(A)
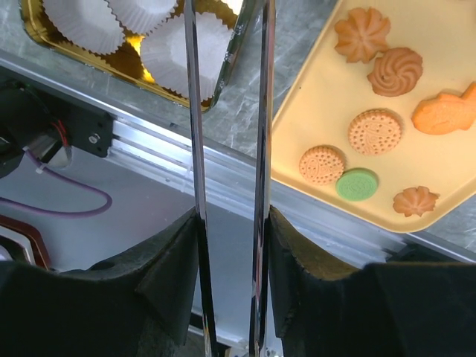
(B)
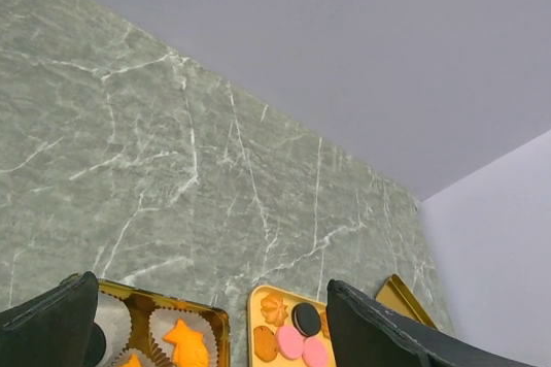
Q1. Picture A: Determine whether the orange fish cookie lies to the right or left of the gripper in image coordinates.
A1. Right.

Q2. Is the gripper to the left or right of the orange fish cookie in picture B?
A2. Right.

